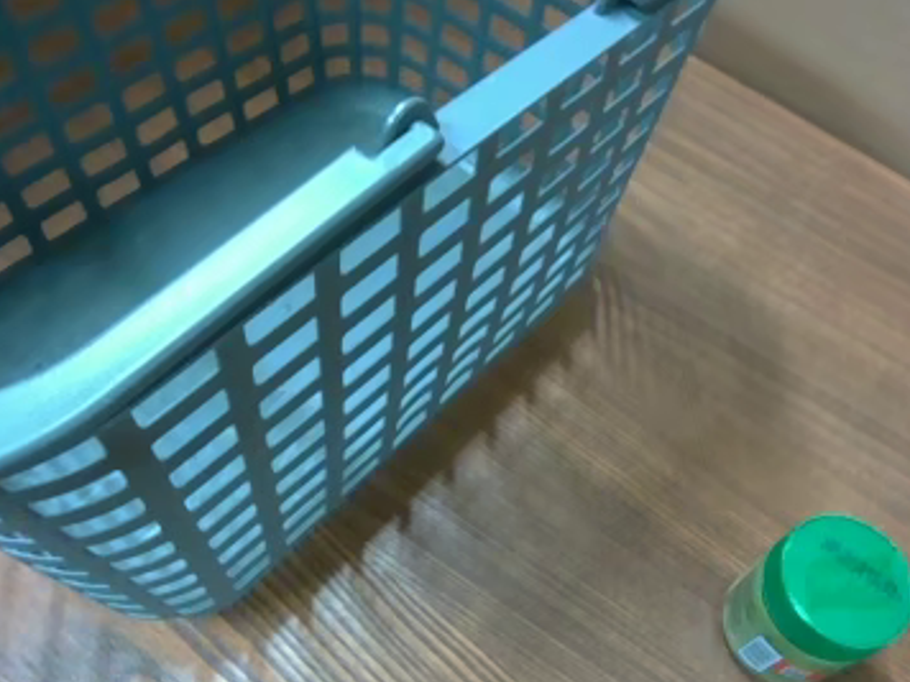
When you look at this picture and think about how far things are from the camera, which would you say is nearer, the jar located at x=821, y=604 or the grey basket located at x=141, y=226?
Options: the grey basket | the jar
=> the jar
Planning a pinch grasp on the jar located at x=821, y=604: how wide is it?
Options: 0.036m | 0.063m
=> 0.063m
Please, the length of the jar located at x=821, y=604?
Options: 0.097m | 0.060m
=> 0.097m
